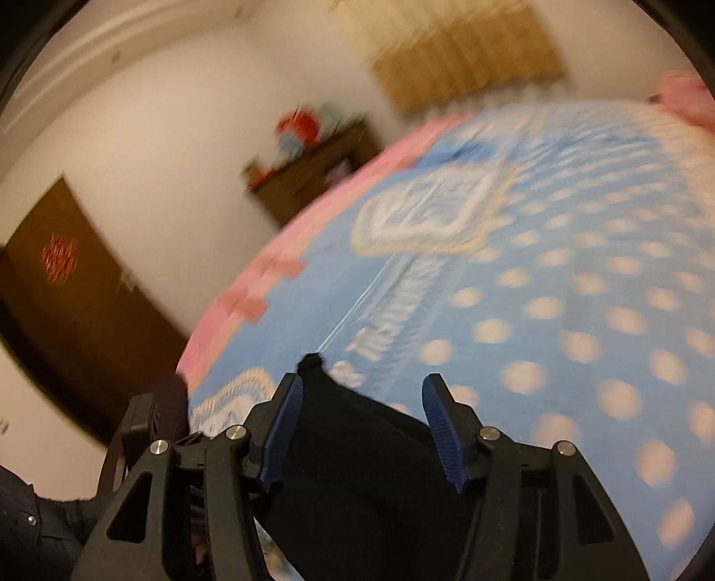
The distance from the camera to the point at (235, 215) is 2123 mm.
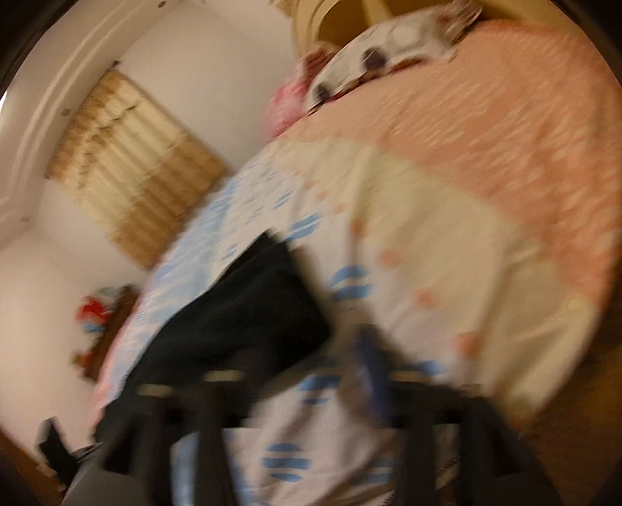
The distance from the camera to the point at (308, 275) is 159 mm.
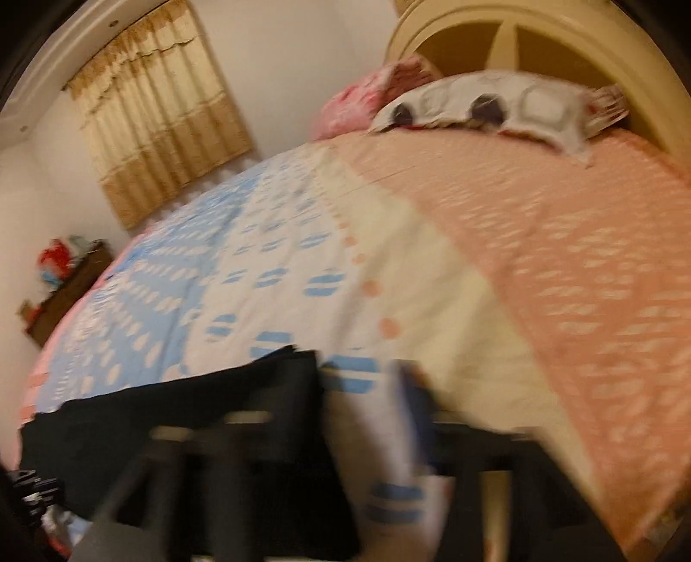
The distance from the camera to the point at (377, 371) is 134 mm.
